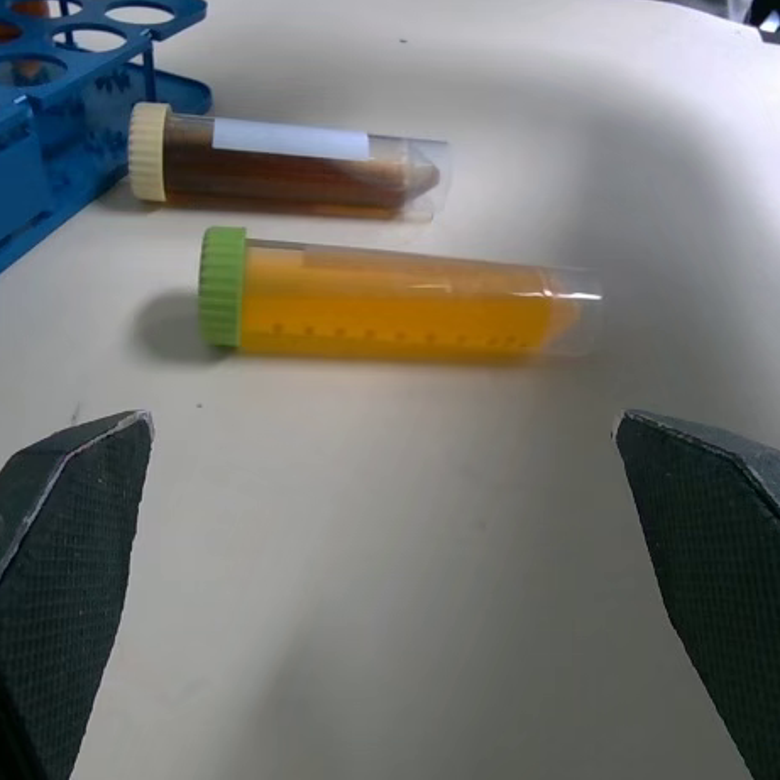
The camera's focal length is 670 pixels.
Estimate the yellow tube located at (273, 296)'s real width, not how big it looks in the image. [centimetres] About 3.1 cm.
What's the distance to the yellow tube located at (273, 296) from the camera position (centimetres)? About 18.7 cm.
